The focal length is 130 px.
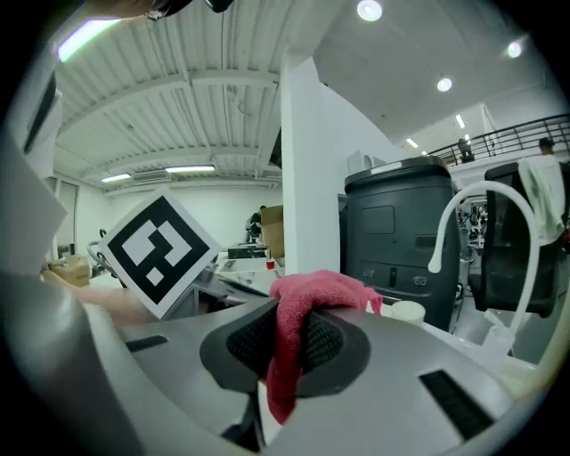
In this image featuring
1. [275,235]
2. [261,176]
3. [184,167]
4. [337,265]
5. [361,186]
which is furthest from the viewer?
[261,176]

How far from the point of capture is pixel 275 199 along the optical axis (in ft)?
13.162

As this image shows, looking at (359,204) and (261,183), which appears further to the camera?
(261,183)

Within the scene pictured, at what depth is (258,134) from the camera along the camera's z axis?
219.3cm

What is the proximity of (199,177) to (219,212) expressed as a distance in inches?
50.40

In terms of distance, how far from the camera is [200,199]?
11.659 ft

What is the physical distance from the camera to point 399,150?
12.478 feet

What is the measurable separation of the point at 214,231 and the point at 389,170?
407.9cm

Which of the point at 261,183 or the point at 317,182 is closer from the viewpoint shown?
the point at 317,182

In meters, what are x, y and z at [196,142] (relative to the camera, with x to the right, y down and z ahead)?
(-1.861, -1.801, 2.170)

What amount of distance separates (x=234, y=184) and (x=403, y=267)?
4.024 meters

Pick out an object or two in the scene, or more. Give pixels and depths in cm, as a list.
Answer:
- soft cloth (312, 295): 8.5 cm

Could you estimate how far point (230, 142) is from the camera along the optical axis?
2.313 m

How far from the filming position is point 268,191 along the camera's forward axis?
3967mm

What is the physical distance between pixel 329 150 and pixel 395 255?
2.021 ft

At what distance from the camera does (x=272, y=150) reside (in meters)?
2.544

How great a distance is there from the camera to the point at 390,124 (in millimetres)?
3290

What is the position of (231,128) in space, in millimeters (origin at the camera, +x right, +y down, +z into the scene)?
(-1002, -1825, 1972)
